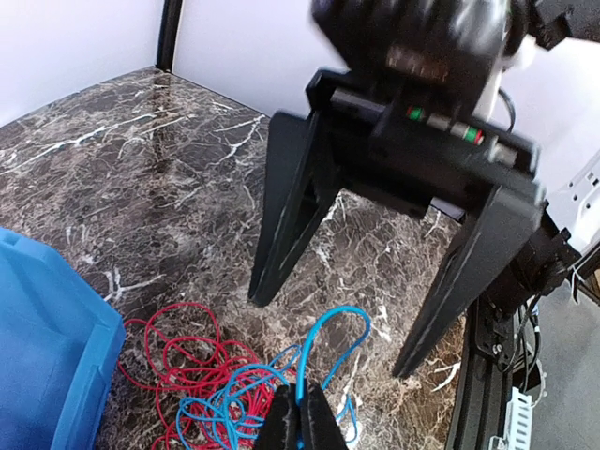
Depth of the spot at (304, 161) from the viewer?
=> 4.7 inches
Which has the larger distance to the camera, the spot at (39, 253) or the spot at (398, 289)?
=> The spot at (398, 289)
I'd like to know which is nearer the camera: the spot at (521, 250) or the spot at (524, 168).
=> The spot at (524, 168)
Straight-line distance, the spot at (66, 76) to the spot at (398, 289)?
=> 25.2 inches
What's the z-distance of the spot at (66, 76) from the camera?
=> 17.3 inches
